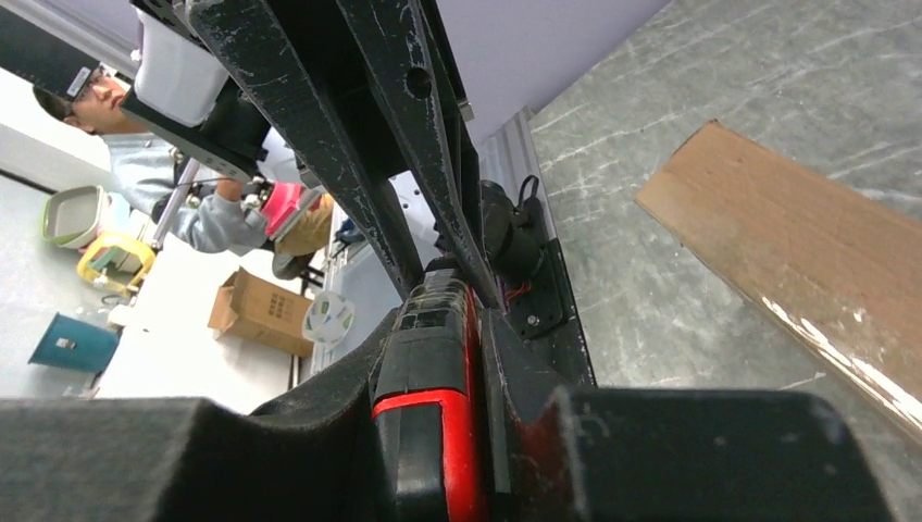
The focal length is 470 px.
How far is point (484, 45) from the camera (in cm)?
67.2
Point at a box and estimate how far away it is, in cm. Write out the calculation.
Pixel: (814, 250)
Edges: (776, 321), (874, 202)
Apparent span = √((874 - 776)² + (321 - 202)²) = 154 px
Real span ≈ 6.2 cm
Depth = focal length × real span / apparent span = 470 × 6.2 / 154 = 18.9 cm
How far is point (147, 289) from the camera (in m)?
2.560
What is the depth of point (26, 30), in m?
0.627
